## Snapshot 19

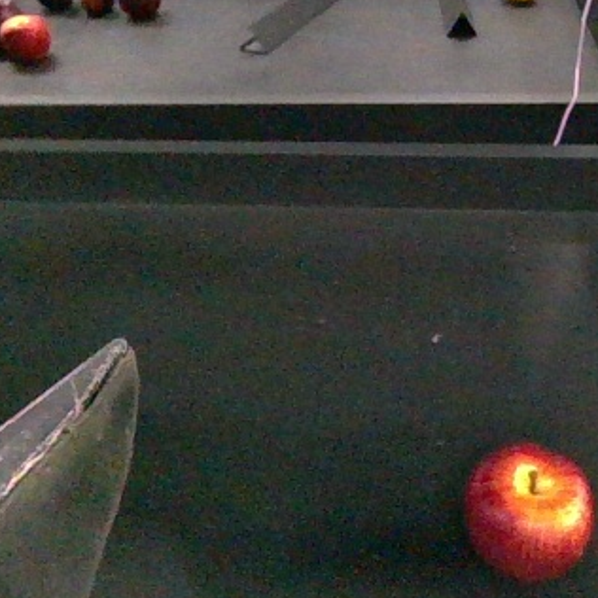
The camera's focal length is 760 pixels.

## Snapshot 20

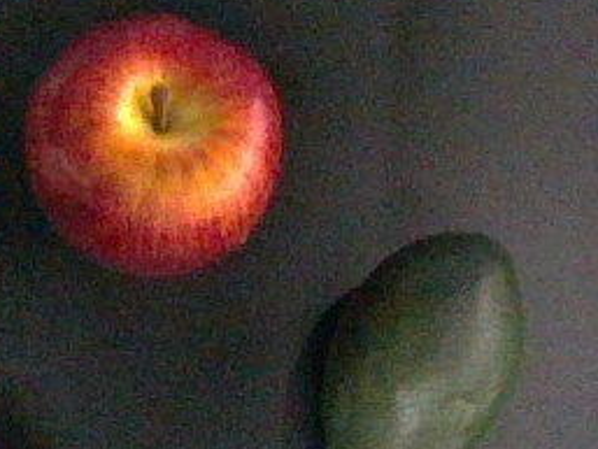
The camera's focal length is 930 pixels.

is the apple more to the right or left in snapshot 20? left
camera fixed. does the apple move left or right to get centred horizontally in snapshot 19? left
